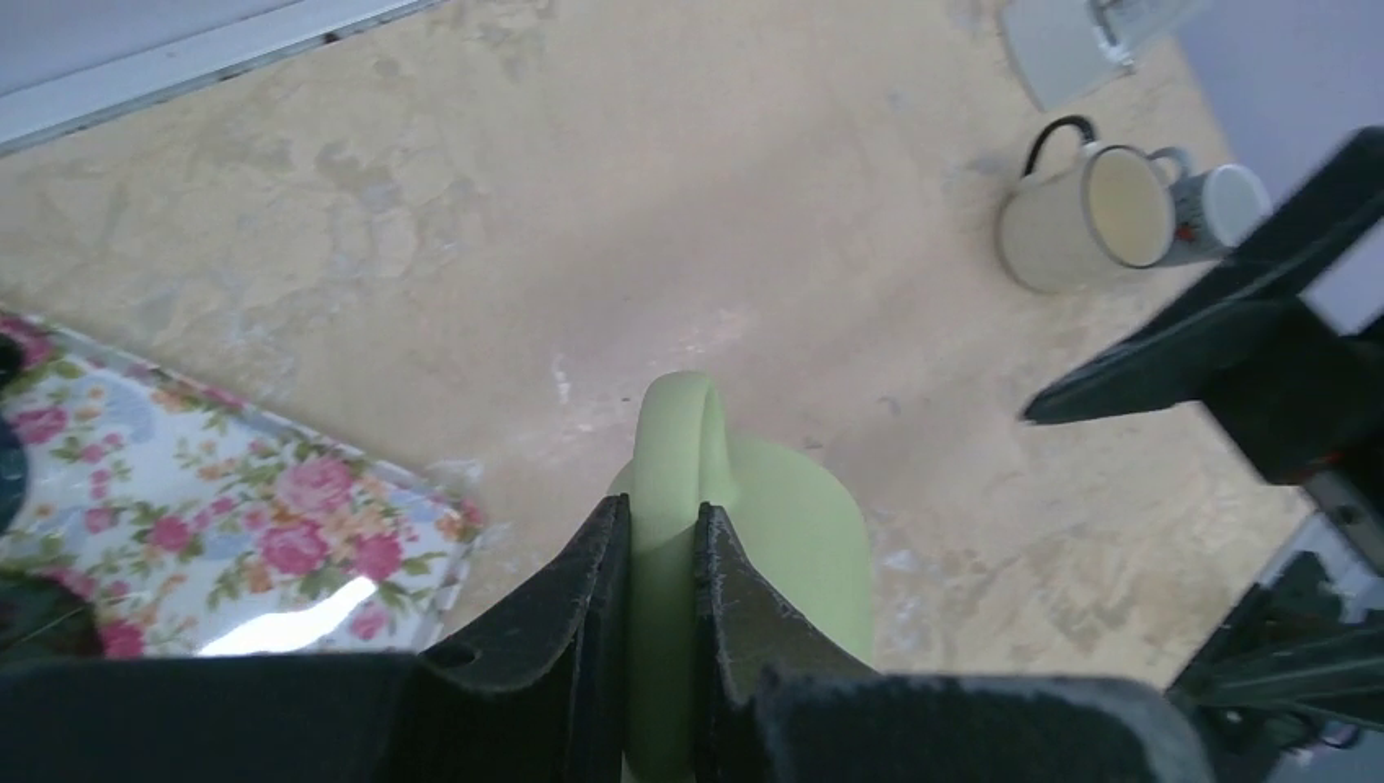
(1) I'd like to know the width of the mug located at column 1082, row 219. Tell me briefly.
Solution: Roughly 116 millimetres.
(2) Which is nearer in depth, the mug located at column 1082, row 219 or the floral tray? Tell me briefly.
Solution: The floral tray, by the look of it.
